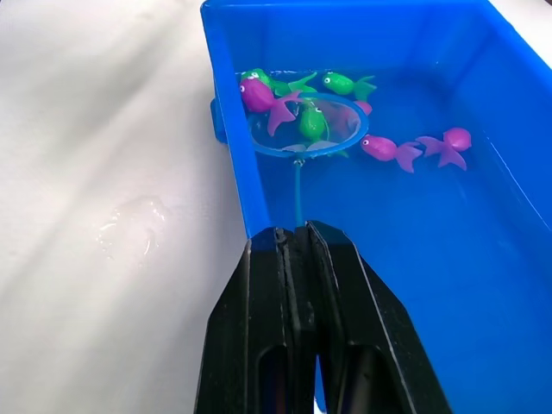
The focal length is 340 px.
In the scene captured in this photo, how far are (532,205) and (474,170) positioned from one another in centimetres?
3.9

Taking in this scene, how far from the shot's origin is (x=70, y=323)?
0.17 meters

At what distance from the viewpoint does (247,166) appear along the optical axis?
140 millimetres

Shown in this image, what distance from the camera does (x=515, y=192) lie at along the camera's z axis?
214 millimetres

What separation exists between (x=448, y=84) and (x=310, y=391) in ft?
0.84

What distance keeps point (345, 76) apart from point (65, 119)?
0.20 metres

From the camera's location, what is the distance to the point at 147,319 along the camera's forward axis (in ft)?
0.56

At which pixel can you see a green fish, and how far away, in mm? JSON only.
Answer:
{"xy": [312, 121], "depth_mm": 207}

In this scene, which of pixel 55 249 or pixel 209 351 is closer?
pixel 209 351

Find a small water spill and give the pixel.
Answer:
(130, 228)

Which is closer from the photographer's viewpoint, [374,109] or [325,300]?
[325,300]

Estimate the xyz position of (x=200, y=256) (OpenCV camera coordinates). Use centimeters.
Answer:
(-4.3, 3.0, 19.1)

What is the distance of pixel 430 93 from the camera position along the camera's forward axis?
256 millimetres

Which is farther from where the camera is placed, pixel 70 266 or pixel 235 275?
pixel 70 266

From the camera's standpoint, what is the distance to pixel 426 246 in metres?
0.19

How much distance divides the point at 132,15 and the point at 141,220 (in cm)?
20.8

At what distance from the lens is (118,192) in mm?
207

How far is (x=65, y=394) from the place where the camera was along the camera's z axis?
0.15 m

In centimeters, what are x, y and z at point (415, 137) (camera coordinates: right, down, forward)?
(9.5, -4.6, 23.2)
